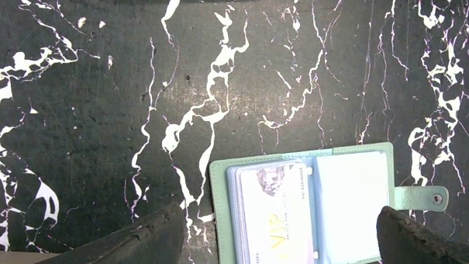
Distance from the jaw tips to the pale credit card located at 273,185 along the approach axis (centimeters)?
7.4cm

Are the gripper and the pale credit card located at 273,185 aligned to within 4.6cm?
No

